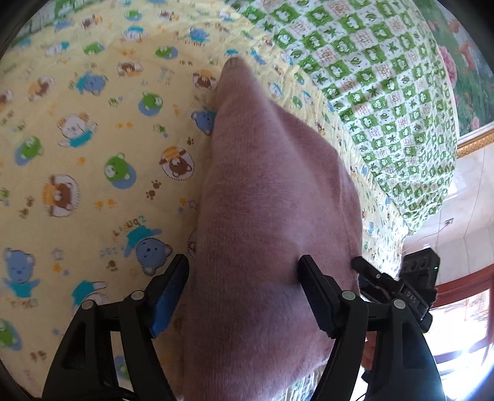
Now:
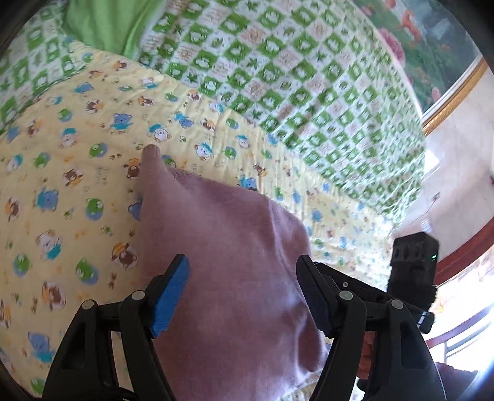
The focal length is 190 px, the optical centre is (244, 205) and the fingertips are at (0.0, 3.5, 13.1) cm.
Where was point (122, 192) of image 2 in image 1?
[187, 97]
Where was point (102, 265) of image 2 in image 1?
[144, 167]
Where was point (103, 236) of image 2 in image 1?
[155, 134]
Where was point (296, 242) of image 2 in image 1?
[351, 204]
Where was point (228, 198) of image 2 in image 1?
[304, 137]
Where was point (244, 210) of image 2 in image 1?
[318, 154]
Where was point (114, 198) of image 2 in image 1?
[177, 100]
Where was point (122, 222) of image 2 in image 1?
[182, 127]
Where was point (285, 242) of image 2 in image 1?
[344, 200]
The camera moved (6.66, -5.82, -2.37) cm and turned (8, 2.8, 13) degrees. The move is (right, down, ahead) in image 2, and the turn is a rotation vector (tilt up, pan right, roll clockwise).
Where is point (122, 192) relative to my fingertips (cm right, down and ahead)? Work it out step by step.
Match in image 1: (187, 97)
Lens distortion: too large to triangulate
Estimated depth ≈ 21.2 cm
Right of the camera ≈ -15.9 cm
Down from the camera ≈ -1.8 cm
Offset = (right, down, depth) - fingertips = (-15.9, -1.8, 21.2) - (0.0, 3.5, 13.1) = (-15.9, -5.3, 8.1) cm
Between the fingers? no
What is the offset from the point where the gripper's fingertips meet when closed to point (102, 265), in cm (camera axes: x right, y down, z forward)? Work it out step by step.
Match in image 1: (144, 167)
Lens distortion: too large to triangulate
Estimated depth ≈ 16.0 cm
Right of the camera ≈ -15.7 cm
Down from the camera ≈ 6.6 cm
Offset = (right, down, depth) - fingertips = (-15.7, 6.6, 16.0) - (0.0, 3.5, 13.1) = (-15.7, 3.1, 2.9) cm
Between the fingers? no
